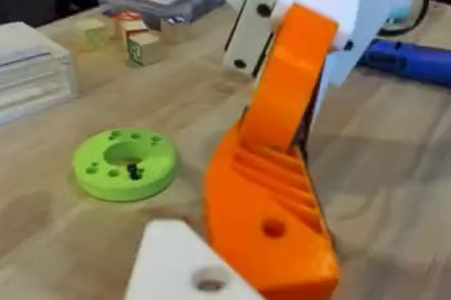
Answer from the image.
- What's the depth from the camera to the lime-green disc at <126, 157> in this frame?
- 0.440 m
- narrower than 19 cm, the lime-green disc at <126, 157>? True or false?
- true
